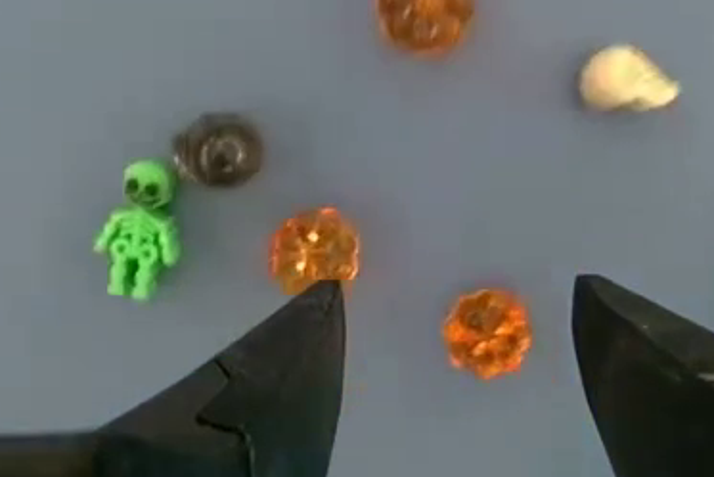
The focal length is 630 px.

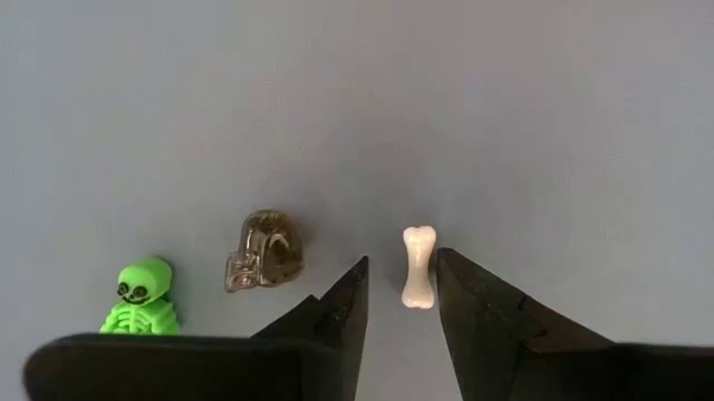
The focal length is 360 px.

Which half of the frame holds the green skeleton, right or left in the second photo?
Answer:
Left
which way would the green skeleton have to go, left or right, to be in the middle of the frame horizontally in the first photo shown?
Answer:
Right
